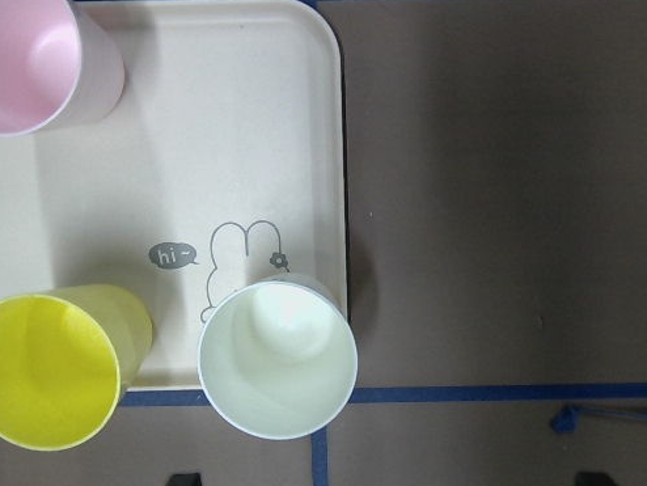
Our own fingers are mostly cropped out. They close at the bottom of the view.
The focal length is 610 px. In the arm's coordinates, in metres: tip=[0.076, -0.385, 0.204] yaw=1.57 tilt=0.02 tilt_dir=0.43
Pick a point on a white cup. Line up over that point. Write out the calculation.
White cup: pixel (278, 353)
Going straight down, the gripper lands at: (367, 317)
Gap right in the picture ≈ -0.054 m
Gap up in the picture ≈ -0.020 m
Picture right, in the arm's axes = (cos(yaw), sin(yaw)) = (cos(1.57), sin(1.57)) = (0.001, 1.000)
Picture up, in the arm's axes = (-sin(yaw), cos(yaw)) = (-1.000, 0.001)
Move = gap right · picture right + gap up · picture up = -0.054 · (0.001, 1.000) + (-0.020) · (-1.000, 0.001) = (0.020, -0.054) m
New position = tip + move = (0.076, -0.385) + (0.020, -0.054) = (0.096, -0.439) m
Distance to move = √(0.020² + (-0.054)²) = 0.058 m
Lined up before the move (within 0.02 m)? 0.058 ≥ 0.02, so no
